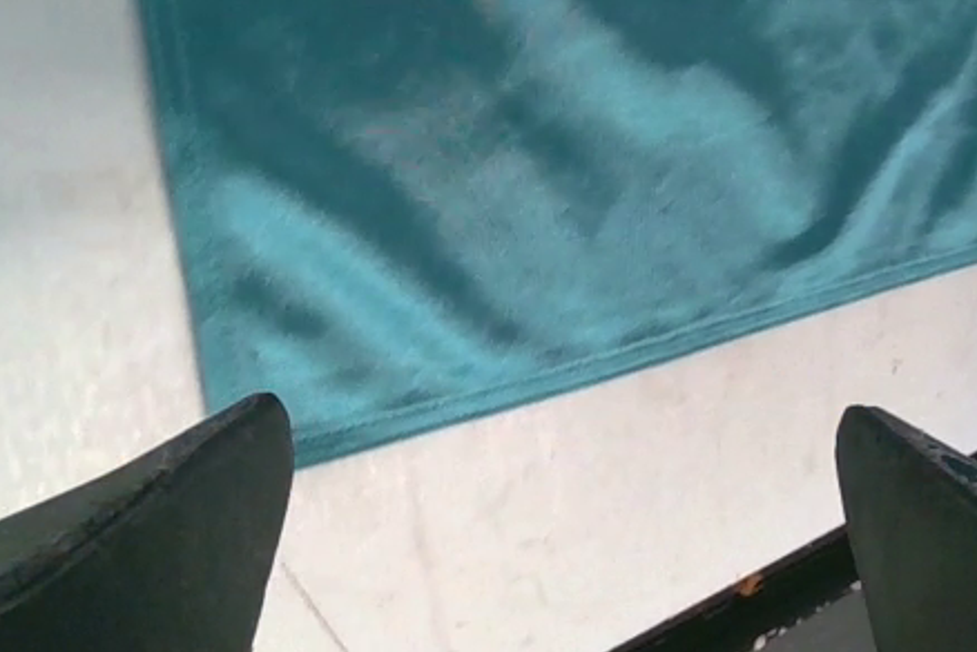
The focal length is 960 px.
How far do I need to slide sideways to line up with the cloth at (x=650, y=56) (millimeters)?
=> Close to 24 mm to the right.
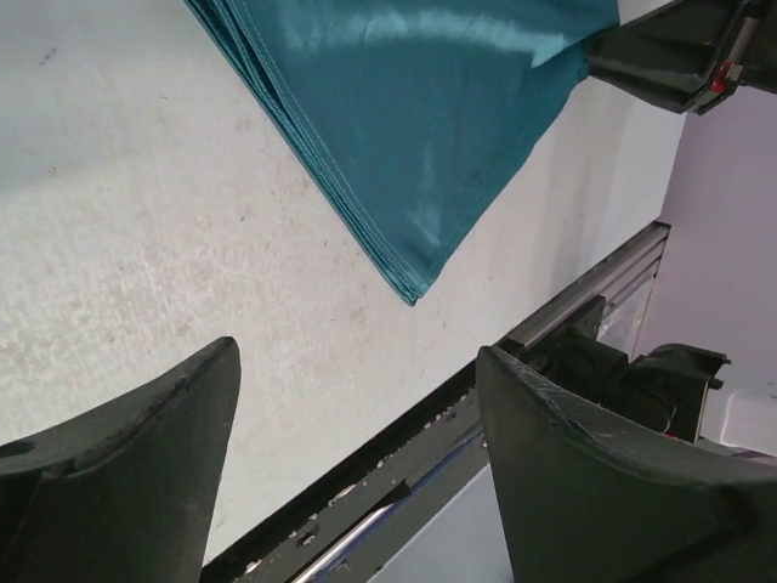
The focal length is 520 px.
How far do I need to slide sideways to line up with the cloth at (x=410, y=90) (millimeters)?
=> Close to 28 mm to the right.
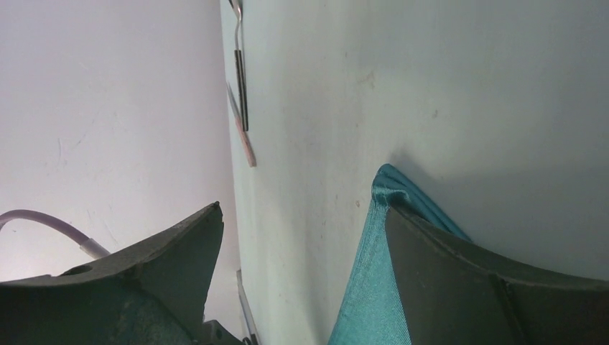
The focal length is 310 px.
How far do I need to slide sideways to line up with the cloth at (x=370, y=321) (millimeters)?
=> Close to 38 mm to the right.
